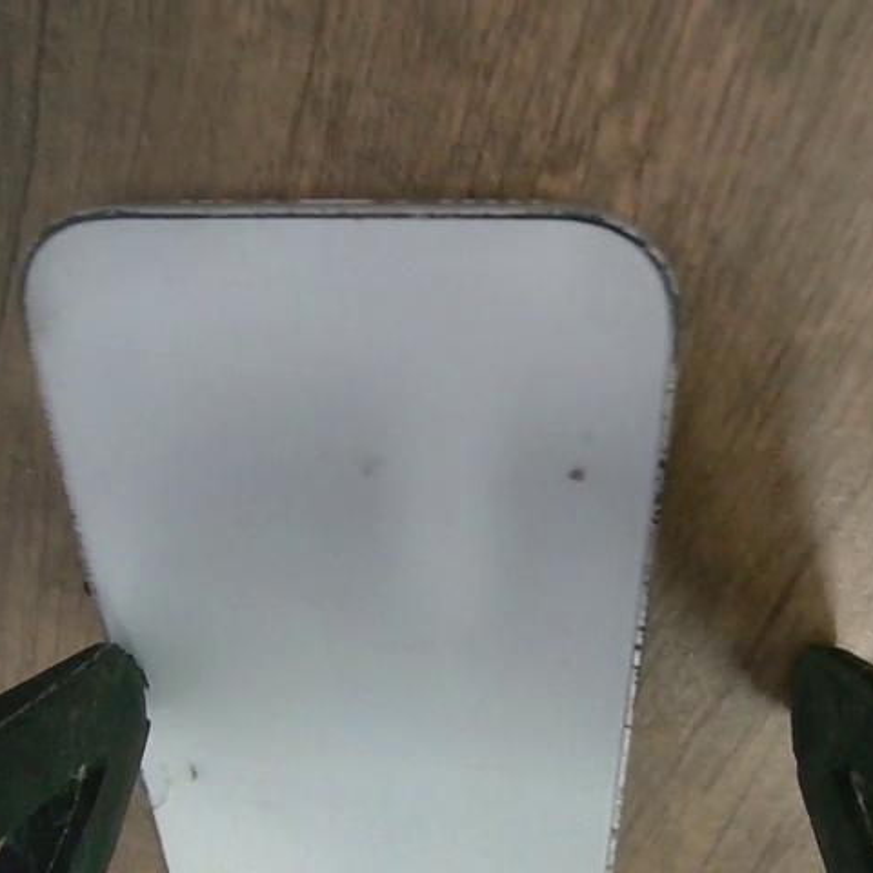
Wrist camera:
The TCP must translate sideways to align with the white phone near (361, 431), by 1.2cm to the left.
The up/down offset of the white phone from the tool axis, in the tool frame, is 3.8cm up.
